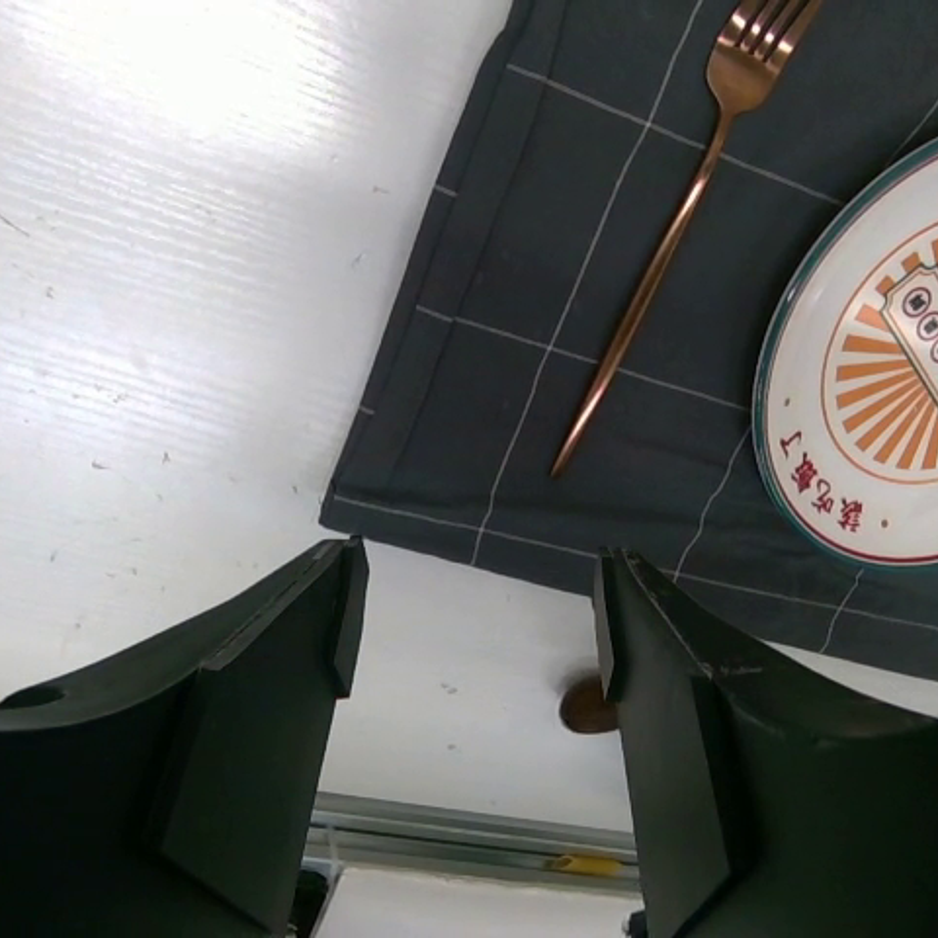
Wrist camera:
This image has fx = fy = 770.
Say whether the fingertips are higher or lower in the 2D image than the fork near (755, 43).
The fingertips are lower in the 2D image.

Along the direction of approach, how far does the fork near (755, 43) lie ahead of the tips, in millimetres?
199 mm more.

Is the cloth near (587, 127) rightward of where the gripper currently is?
yep

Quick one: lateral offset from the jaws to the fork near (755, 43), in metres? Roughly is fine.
For the fork near (755, 43): 0.09 m to the right.

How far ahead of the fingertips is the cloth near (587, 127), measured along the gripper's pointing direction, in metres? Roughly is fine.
0.18 m ahead.

